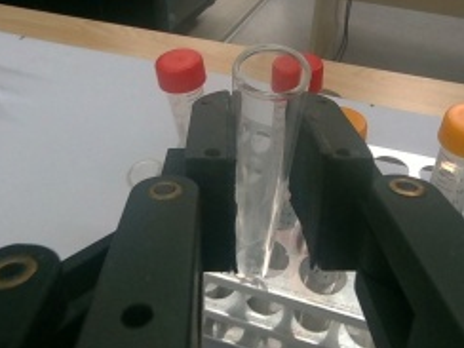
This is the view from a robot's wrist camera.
(1) Let me know whether the red cap seen at (179, 63) exceeds 0.01 m in width. Return a boolean.
Solution: True
(2) From where this photo was taken, how far away is the red cap seen at (179, 63)? I need it in m. Tell me briefly.
Solution: Looks like 0.174 m.
